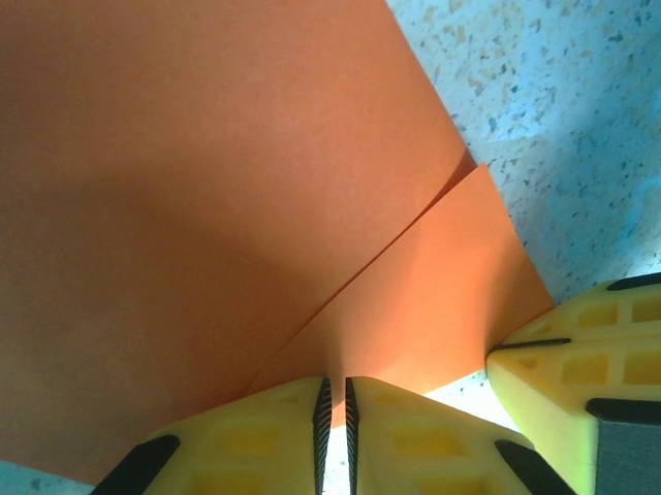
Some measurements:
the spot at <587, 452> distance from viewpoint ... 86 mm.
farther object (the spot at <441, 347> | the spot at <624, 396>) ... The spot at <441, 347>.
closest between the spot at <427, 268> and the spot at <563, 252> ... The spot at <427, 268>.
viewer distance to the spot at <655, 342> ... 89 mm.
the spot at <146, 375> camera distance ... 72 mm.
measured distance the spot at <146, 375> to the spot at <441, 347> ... 72 mm.
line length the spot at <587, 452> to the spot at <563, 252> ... 56 mm.
